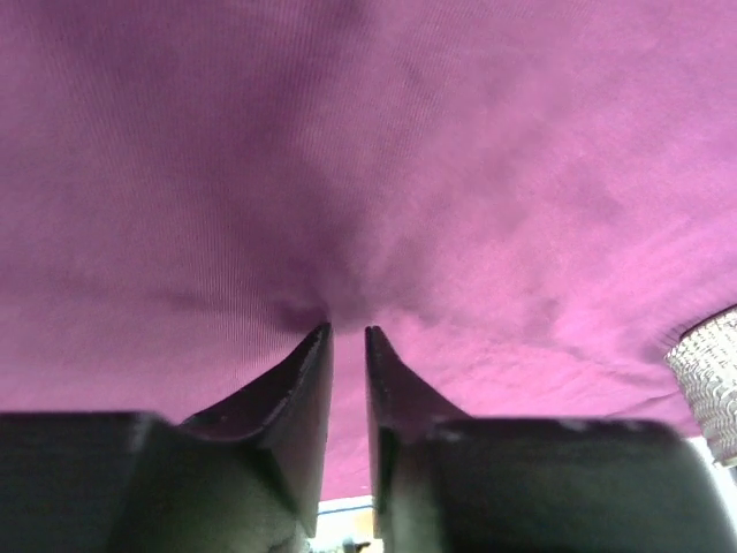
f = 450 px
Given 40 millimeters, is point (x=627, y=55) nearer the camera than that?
No
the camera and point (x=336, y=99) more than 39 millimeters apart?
Yes
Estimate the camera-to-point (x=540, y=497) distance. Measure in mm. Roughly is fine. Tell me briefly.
Estimated at 29 millimeters.
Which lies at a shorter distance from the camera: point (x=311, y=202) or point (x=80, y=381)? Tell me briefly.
The nearer one is point (x=311, y=202).
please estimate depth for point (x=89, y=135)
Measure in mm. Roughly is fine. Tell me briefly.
About 80 millimeters.
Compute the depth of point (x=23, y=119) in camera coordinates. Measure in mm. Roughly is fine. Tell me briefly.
75 millimeters.
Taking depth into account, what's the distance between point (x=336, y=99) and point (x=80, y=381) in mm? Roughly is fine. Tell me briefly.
Looks like 130 millimeters.
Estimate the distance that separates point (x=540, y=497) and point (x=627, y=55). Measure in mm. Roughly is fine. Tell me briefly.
Looks like 98 millimeters.
